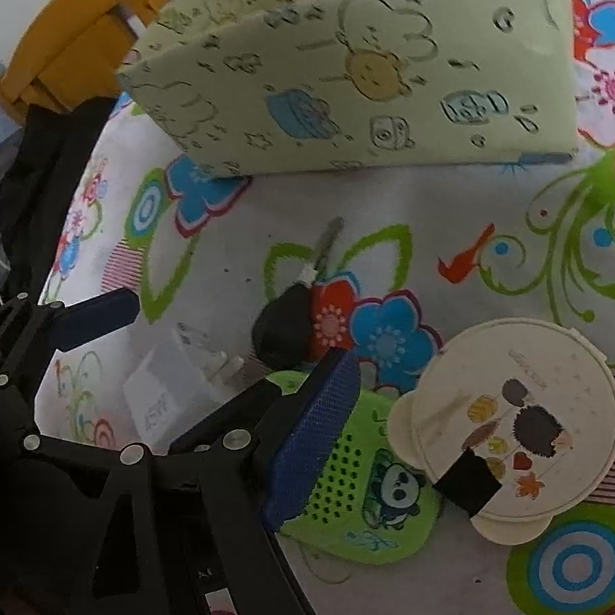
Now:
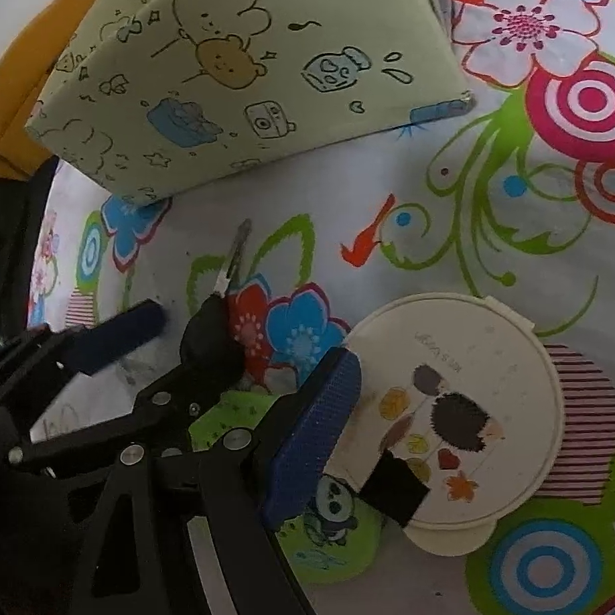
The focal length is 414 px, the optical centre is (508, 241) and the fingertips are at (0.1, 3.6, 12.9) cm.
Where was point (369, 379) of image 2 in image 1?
[462, 385]
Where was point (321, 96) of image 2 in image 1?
[451, 125]
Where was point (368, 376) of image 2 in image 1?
[461, 382]
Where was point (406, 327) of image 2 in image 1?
[501, 344]
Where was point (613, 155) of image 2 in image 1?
out of view
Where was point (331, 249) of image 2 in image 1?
[429, 262]
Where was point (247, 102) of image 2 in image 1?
[377, 114]
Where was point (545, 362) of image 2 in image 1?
[613, 389]
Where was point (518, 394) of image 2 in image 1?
[588, 412]
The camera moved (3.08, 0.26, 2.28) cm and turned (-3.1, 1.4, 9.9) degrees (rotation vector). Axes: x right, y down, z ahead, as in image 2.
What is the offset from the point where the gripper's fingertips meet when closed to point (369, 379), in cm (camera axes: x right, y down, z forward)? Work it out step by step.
In image 1: (462, 385)
Lens distortion: too large to triangulate
Depth by eye ≈ 11.5 cm
Right of the camera ≈ -4.2 cm
Down from the camera ≈ 4.2 cm
From the fingertips = (right, down, depth) - fingertips = (-4.2, 4.2, 11.5) - (0.1, 3.6, 12.9) = (-4.3, 0.6, -1.4) cm
Between the fingers? maybe
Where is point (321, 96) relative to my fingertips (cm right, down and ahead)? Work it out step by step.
In image 1: (451, 125)
Lens distortion: too large to triangulate
Depth by eye ≈ 12.5 cm
Right of the camera ≈ -6.4 cm
Down from the camera ≈ -5.0 cm
From the fingertips = (right, down, depth) - fingertips = (-6.4, -5.0, 12.5) - (0.1, 3.6, 12.9) = (-6.5, -8.6, -0.4) cm
Between the fingers? no
